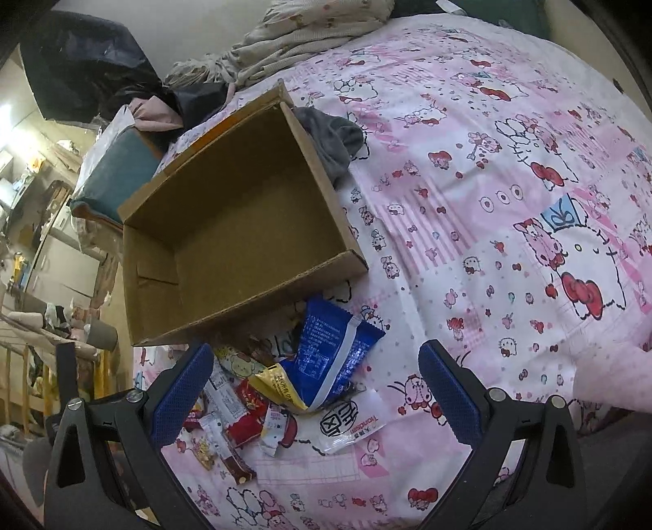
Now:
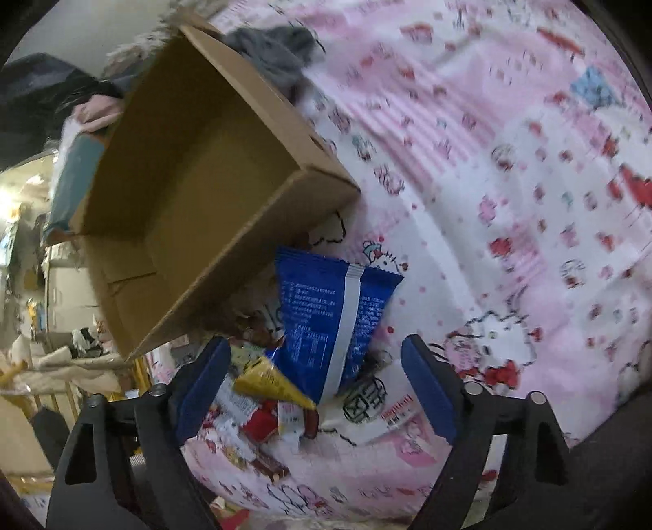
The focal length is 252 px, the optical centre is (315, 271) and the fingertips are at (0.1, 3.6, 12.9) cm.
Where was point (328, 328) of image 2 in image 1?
[330, 353]
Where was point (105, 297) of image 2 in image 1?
[131, 286]
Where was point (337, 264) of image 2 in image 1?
[345, 313]
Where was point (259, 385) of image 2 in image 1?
[270, 383]
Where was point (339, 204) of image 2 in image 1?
[350, 276]
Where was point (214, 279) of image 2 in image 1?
[251, 306]
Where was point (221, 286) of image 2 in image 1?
[248, 313]
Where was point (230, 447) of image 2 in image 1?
[206, 445]
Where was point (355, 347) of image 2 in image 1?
[343, 372]
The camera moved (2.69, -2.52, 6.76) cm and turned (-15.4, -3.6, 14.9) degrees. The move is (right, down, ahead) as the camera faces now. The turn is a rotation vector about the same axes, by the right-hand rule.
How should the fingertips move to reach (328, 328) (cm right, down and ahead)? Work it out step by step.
Match in image 1: (330, 353)
Lens distortion: too large to triangulate
Depth by eye ≈ 13.6 cm
Right of the camera = (x - centre x) × depth / focal length = (328 - 315) × 13.6 / 252 = 0.7 cm
Down from the camera = (y - centre y) × depth / focal length = (328 - 271) × 13.6 / 252 = 3.1 cm
From the fingertips = (right, down, depth) - fingertips = (0.7, 3.1, 13.6) - (0.1, 3.6, 12.9) = (0.6, -0.5, 0.7) cm
Between the fingers? maybe
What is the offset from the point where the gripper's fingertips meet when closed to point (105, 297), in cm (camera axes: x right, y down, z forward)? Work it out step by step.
Match in image 1: (131, 286)
Lens distortion: too large to triangulate
Depth by eye ≈ 21.9 cm
Right of the camera ≈ -24.9 cm
Down from the camera ≈ 3.0 cm
From the fingertips = (right, down, depth) - fingertips = (-24.9, 3.0, 21.9) - (0.1, 3.6, 12.9) = (-25.0, -0.6, 9.0) cm
Between the fingers? no
